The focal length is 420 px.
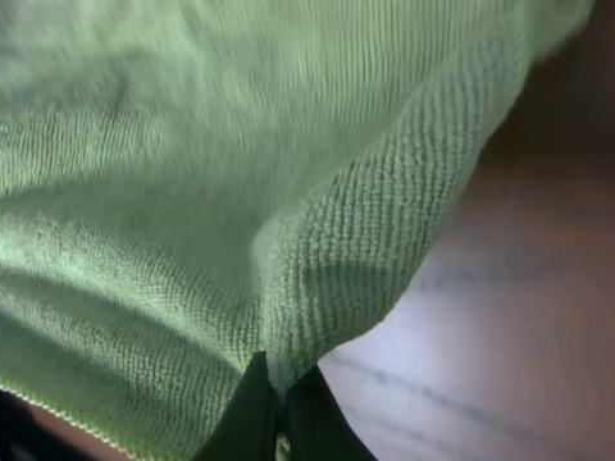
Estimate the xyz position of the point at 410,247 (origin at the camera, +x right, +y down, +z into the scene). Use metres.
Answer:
(0.024, 0.004, 0.100)

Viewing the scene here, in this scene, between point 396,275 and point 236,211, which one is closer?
point 396,275

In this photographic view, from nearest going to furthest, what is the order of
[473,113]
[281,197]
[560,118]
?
[473,113], [560,118], [281,197]

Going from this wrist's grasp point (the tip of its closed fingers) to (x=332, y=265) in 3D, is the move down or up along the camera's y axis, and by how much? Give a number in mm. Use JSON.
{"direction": "up", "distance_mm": 26}

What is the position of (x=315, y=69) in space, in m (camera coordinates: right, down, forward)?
(0.003, -0.056, 0.144)

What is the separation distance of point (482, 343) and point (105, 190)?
15.3 cm

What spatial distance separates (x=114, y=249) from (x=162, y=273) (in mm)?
22

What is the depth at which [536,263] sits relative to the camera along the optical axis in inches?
5.32

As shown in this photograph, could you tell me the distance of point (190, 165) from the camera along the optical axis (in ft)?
0.518

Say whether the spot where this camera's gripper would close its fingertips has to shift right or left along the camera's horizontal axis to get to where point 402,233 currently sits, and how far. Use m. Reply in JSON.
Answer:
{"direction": "right", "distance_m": 0.030}

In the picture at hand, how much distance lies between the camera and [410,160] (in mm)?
98

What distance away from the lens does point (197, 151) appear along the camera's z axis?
15.7 centimetres

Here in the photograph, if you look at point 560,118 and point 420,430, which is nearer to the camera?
point 560,118

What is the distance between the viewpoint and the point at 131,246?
154 mm

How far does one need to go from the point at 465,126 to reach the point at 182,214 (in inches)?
4.16

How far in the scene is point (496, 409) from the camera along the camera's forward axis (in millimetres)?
151

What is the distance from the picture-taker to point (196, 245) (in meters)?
0.157

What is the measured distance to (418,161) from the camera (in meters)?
0.098

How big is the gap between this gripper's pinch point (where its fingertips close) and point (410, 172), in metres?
0.057

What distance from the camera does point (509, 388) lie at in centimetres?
14.7

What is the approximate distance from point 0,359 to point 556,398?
0.696 feet

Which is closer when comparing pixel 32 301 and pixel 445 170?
pixel 445 170

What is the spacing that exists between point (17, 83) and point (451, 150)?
0.177m

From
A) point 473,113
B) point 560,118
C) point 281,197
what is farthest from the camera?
point 281,197

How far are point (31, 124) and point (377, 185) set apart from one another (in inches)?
5.75

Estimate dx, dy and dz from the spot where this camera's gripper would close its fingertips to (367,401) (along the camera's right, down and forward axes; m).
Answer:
(0.032, 0.036, 0.078)

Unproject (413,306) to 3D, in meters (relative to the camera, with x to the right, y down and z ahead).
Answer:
(0.038, 0.028, 0.155)
